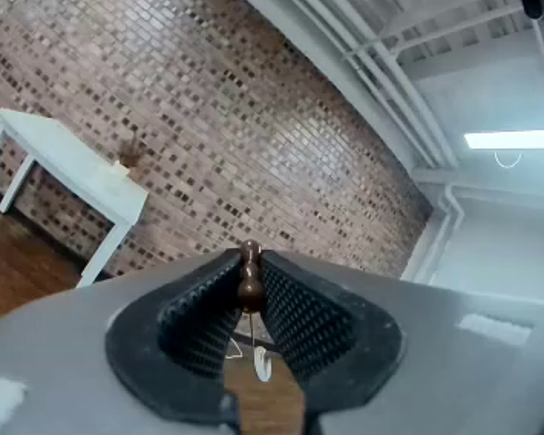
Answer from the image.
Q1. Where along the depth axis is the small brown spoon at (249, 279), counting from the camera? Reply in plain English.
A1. The distance between the lens and the small brown spoon at (249, 279) is 0.11 m.

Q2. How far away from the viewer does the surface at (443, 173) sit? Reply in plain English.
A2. The surface at (443, 173) has a depth from the camera of 2.29 m.

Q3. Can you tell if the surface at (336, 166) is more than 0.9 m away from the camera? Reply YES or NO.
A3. YES.

